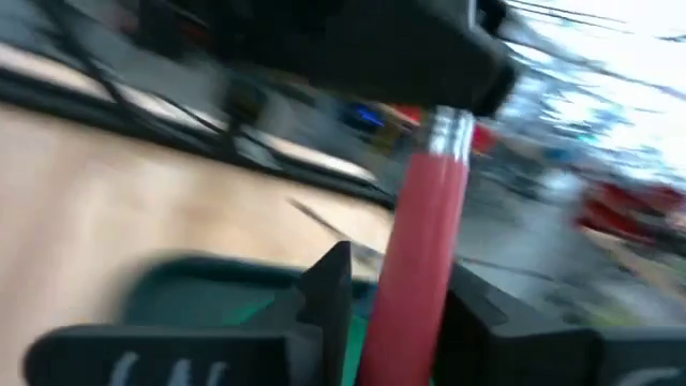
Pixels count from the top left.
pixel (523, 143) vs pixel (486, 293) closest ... Pixel (486, 293).
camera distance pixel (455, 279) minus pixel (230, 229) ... -1.2 ft.
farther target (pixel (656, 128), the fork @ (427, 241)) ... Pixel (656, 128).
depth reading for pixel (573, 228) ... 11.5 ft.
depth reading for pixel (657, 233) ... 8.7 ft.
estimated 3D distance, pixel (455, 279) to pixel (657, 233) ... 11.6 ft.
